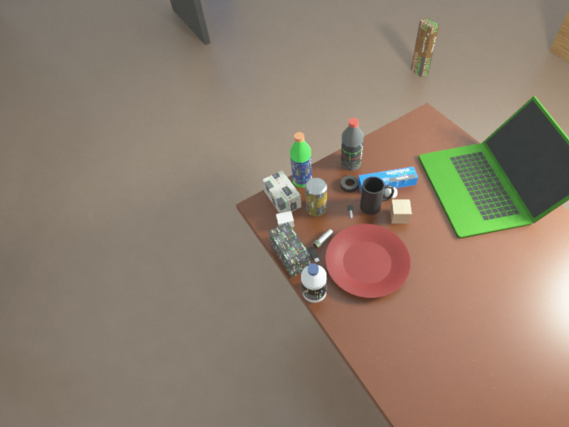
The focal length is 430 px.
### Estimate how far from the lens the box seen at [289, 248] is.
123 centimeters

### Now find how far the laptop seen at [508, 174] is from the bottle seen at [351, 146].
51 centimeters

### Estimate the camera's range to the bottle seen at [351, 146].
138 centimeters

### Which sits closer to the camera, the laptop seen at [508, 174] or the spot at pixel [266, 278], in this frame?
the laptop seen at [508, 174]

